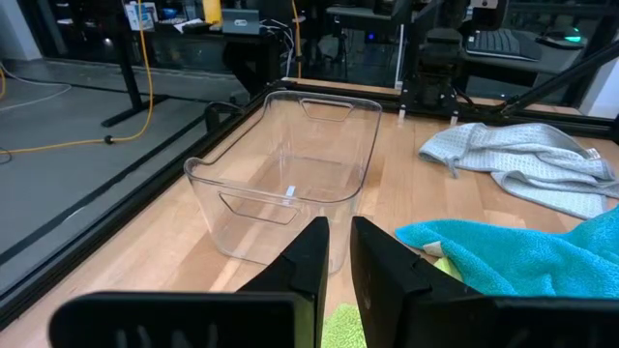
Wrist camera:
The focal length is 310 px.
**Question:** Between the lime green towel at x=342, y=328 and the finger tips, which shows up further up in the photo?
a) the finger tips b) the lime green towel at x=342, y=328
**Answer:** a) the finger tips

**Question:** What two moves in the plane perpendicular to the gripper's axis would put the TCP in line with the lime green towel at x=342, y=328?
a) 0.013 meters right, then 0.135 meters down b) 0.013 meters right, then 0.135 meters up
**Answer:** a) 0.013 meters right, then 0.135 meters down

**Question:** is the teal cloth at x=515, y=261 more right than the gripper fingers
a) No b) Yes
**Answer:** b) Yes

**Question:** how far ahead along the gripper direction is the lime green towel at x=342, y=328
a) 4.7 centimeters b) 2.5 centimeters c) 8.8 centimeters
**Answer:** c) 8.8 centimeters

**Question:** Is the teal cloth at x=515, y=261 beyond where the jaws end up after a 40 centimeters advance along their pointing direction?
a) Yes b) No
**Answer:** b) No

